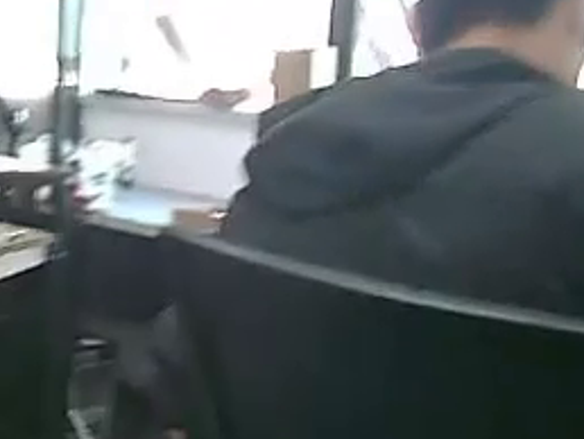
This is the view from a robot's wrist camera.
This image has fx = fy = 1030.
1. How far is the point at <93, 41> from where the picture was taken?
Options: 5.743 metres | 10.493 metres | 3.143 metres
3.143 metres
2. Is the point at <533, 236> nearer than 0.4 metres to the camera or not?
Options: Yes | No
No
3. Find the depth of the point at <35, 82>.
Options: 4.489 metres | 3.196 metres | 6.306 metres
3.196 metres
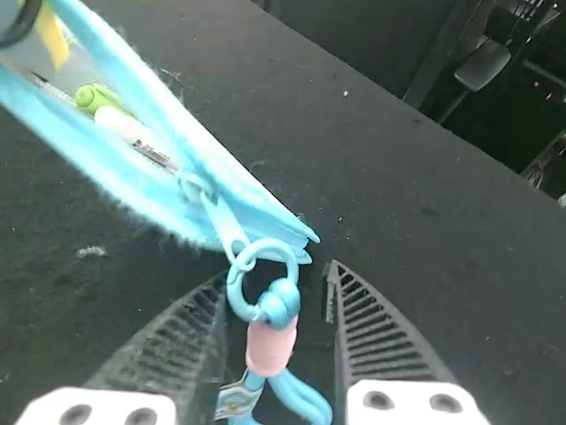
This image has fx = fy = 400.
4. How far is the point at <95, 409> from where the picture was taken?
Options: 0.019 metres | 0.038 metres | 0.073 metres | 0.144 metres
0.073 metres
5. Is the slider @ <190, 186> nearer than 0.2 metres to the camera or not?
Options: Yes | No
Yes
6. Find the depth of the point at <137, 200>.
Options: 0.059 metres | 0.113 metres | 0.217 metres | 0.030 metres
0.113 metres
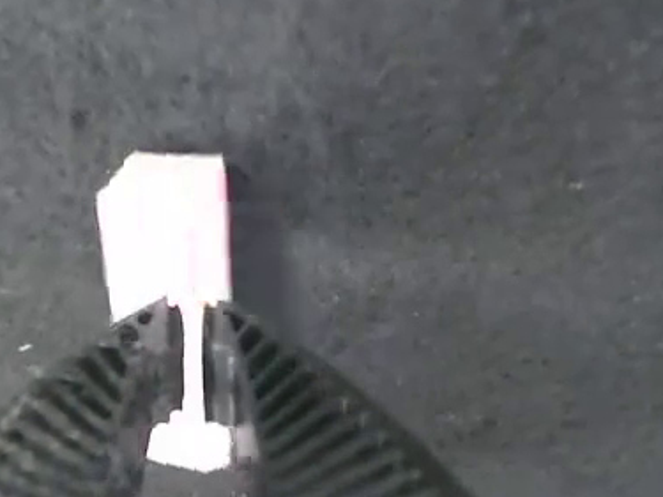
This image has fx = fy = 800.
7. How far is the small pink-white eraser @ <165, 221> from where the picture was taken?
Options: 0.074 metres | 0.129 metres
0.129 metres
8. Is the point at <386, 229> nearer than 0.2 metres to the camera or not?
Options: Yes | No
Yes
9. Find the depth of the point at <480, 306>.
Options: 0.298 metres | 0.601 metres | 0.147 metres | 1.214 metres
0.147 metres
